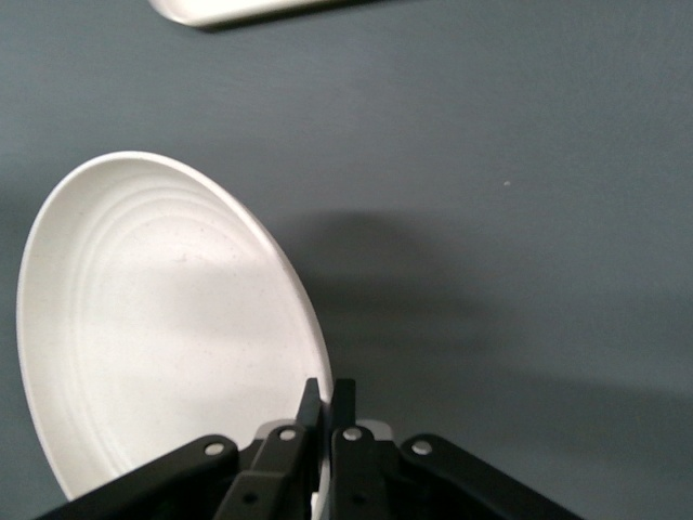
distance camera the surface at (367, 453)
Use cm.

It's about 10.8 cm away.

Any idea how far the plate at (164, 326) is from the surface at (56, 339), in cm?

About 6.5 cm.

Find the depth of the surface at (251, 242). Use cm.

Depth: 17.4 cm.

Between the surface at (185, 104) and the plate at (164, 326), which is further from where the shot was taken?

The surface at (185, 104) is further.

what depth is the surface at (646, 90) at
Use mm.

The surface at (646, 90) sits about 207 mm away.

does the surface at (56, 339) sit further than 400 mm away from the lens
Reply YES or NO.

NO

